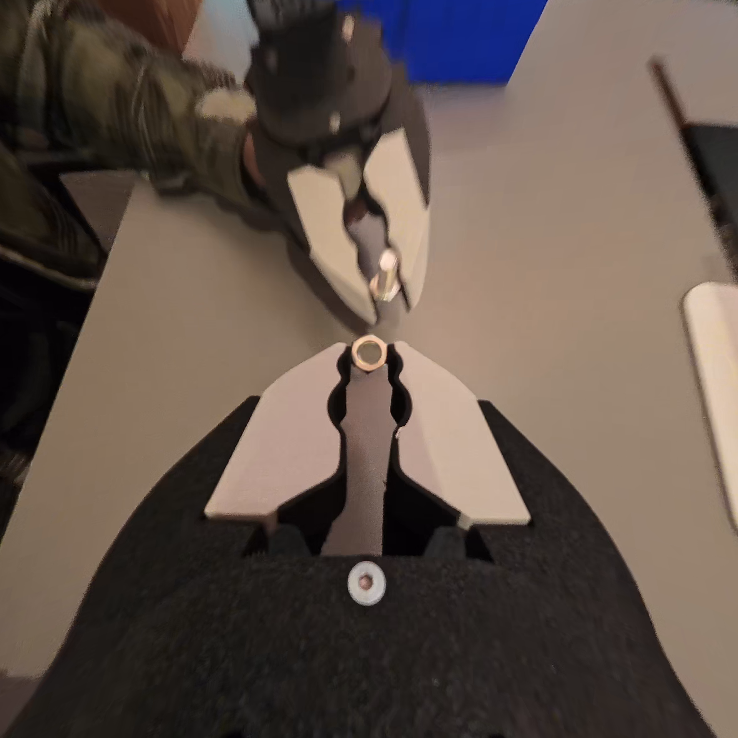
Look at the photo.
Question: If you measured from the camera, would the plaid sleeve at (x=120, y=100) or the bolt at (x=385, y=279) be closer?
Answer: bolt

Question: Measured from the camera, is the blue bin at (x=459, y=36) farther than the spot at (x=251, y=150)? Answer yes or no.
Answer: Yes

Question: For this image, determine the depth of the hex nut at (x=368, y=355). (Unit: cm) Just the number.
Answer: 14.1

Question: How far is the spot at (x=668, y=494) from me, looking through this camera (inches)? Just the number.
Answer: 9.0

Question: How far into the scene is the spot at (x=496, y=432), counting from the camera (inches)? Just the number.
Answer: 3.3

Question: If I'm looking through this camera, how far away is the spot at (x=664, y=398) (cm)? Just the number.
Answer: 25.3

